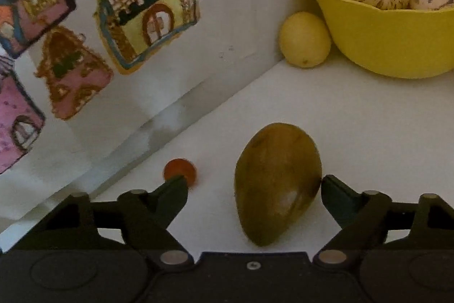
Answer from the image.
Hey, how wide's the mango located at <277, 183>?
0.062 m
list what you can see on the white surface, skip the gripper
brownish-green oval fruit, small orange-red round thing, round yellow fruit, yellow bowl with stuff in it
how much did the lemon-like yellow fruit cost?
Can't tell from a photo.
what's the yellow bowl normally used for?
It's normally used to hold or serve food or other small items.
